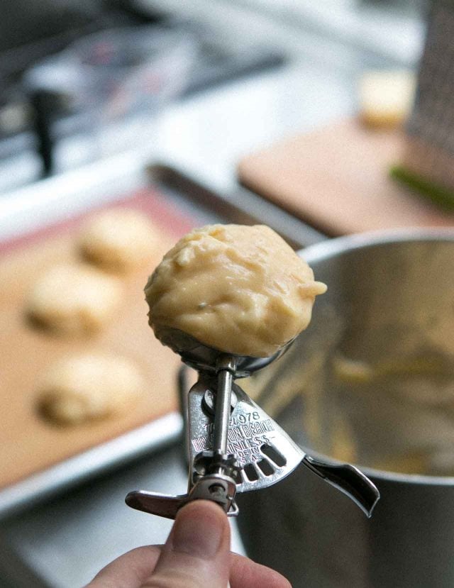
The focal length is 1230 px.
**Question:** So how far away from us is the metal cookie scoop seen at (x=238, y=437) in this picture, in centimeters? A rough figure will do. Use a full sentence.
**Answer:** The metal cookie scoop seen at (x=238, y=437) has a depth from the camera of 38 centimeters.

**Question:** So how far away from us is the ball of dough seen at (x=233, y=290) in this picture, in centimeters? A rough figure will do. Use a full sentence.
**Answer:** The ball of dough seen at (x=233, y=290) has a depth from the camera of 40 centimeters.

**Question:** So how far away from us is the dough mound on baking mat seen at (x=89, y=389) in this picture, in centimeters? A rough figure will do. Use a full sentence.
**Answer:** The dough mound on baking mat seen at (x=89, y=389) has a depth from the camera of 68 centimeters.

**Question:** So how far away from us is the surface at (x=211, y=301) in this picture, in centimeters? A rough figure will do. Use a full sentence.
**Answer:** The surface at (x=211, y=301) has a depth from the camera of 40 centimeters.

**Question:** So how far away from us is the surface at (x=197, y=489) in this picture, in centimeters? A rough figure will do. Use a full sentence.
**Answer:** The surface at (x=197, y=489) has a depth from the camera of 36 centimeters.

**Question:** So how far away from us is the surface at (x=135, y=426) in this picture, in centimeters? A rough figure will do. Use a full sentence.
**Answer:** The surface at (x=135, y=426) has a depth from the camera of 66 centimeters.

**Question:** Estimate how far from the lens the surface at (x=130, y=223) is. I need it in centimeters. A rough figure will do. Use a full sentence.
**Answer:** The surface at (x=130, y=223) lies at roughly 84 centimeters from the camera.

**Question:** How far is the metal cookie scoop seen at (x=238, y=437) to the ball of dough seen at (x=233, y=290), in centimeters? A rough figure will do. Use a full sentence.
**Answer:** The segment joining the metal cookie scoop seen at (x=238, y=437) and the ball of dough seen at (x=233, y=290) has a length of 5 centimeters.

